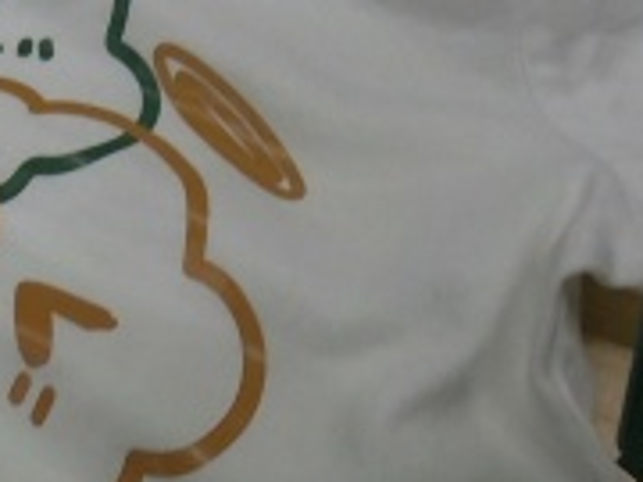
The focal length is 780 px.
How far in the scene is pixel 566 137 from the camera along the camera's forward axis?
16.5 centimetres

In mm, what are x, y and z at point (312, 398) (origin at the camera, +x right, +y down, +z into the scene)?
(-2, 28, 137)

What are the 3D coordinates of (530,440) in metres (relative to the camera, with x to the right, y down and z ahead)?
(0.034, 0.034, 0.136)

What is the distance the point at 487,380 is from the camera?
0.461ft

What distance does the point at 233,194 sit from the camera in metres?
0.16

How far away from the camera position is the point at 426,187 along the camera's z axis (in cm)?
15.9

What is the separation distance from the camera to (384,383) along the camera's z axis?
0.14 meters

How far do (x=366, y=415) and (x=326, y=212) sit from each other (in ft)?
0.13

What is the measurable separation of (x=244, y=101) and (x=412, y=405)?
0.07 m

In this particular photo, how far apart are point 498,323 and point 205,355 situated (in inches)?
2.09

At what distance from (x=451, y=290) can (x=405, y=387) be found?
0.069ft

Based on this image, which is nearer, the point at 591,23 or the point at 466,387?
the point at 466,387

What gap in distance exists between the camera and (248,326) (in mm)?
143

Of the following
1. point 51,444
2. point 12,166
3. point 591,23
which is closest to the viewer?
point 51,444

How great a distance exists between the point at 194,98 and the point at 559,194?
76 mm

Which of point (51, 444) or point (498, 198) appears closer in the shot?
point (51, 444)

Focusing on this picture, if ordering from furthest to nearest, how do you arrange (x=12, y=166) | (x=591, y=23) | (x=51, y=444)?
(x=591, y=23) > (x=12, y=166) > (x=51, y=444)

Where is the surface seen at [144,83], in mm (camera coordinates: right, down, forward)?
(-39, -35, 168)

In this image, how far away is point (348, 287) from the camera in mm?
148

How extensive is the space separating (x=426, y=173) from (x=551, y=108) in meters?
0.03

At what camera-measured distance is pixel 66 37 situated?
0.17m

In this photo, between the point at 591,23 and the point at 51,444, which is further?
the point at 591,23

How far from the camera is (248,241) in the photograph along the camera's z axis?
0.15 metres
